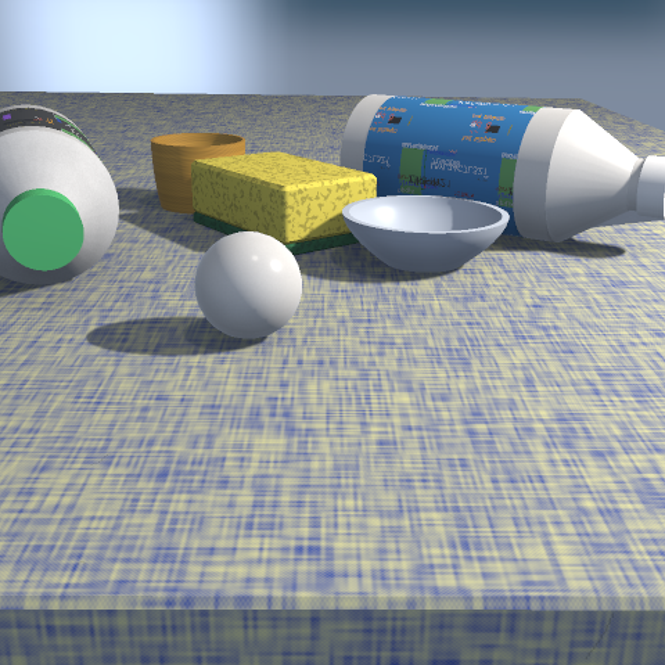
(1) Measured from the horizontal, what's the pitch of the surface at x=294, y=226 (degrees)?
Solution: 90 deg
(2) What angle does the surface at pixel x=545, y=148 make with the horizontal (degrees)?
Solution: 59 deg
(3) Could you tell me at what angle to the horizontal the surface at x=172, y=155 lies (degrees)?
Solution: 89 deg
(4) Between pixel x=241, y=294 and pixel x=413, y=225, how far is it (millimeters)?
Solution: 170 millimeters
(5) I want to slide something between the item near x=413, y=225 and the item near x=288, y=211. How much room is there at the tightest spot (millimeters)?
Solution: 4 millimeters
